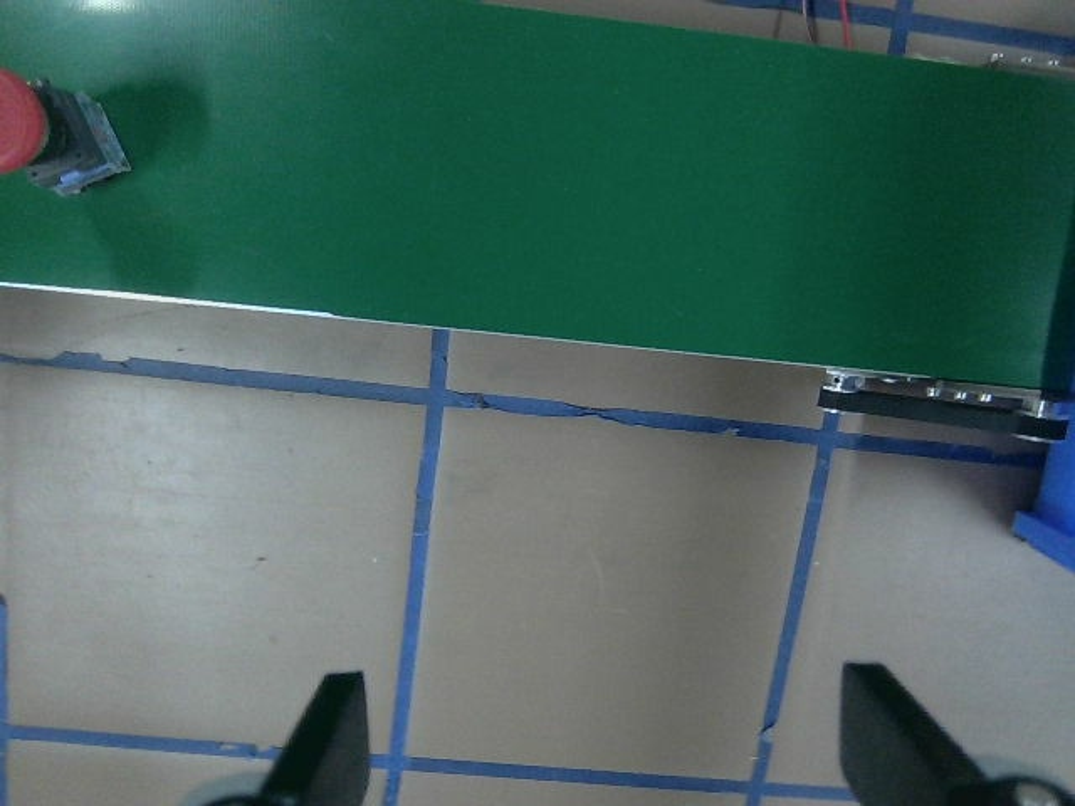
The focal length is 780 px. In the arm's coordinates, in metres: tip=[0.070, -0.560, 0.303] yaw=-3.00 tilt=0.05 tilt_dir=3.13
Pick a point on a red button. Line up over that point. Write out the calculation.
Red button: at (24, 125)
Where the gripper would land: (535, 439)
Error right in the image ≈ -0.199 m
Error up in the image ≈ 0.153 m
Image right, in the arm's axes = (cos(yaw), sin(yaw)) = (cos(-3.00), sin(-3.00)) = (-0.990, -0.141)
Image up, in the arm's axes = (-sin(yaw), cos(yaw)) = (0.141, -0.990)
Move = error right × image right + error up × image up = -0.199 × (-0.990, -0.141) + 0.153 × (0.141, -0.990) = (0.219, -0.123) m
New position = tip + move = (0.070, -0.560) + (0.219, -0.123) = (0.289, -0.683) m
Length of the move = √(0.219² + (-0.123)²) = 0.251 m
Lined up already (within 0.02 m)? 0.251 ≥ 0.02, so no
